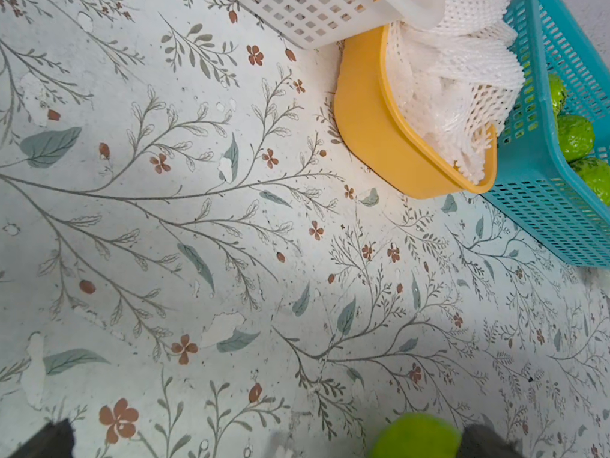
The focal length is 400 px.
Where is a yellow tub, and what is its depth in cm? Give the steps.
Position in the image: (380, 139)
Edges: (341, 60), (464, 190)
Span in the image = √((464 − 341)² + (190 − 60)²) = 179 px
Real span ≈ 14.0 cm
Depth = focal length × real span / span in the image = 400 × 14.0 / 179 = 31.3 cm
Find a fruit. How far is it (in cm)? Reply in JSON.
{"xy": [592, 169], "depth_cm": 55.2}
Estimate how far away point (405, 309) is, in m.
0.339
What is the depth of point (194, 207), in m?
0.247
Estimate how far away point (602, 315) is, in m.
0.593
